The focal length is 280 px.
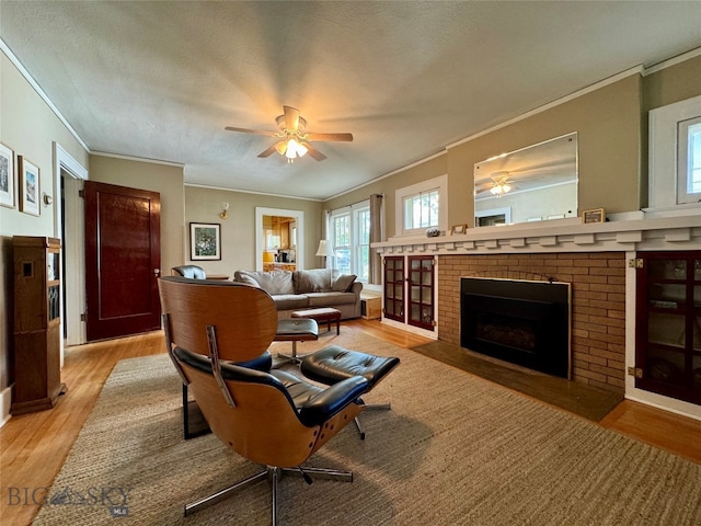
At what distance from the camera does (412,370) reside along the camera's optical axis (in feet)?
8.86

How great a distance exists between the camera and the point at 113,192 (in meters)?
3.71

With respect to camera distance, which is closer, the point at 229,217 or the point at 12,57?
the point at 12,57

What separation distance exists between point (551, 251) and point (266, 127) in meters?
3.16

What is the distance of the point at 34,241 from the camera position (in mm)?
2033

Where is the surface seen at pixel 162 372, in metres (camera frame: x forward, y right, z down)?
(2.69, -1.78, 1.03)

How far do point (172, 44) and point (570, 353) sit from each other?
3941 mm

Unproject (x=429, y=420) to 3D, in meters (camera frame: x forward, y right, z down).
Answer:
(1.88, 0.53, 1.05)

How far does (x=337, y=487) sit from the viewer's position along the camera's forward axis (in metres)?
1.33

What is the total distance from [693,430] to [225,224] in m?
6.61

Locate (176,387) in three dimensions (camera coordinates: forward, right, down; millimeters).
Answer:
(2387, -1463, 1048)

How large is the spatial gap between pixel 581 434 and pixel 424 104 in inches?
112

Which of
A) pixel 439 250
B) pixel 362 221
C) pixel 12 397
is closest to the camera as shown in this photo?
pixel 12 397

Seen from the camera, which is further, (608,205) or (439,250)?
(439,250)

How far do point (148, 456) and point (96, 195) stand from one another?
351cm

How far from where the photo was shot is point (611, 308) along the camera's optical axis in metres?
2.29

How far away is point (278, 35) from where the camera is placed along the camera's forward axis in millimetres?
1835

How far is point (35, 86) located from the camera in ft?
7.71

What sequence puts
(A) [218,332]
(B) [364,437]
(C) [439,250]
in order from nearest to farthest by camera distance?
(A) [218,332] < (B) [364,437] < (C) [439,250]

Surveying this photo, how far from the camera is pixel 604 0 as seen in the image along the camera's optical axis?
162 centimetres

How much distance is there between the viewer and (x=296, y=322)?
9.97 feet

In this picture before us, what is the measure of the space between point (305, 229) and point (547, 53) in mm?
5486

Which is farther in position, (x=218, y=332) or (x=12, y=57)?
(x=12, y=57)
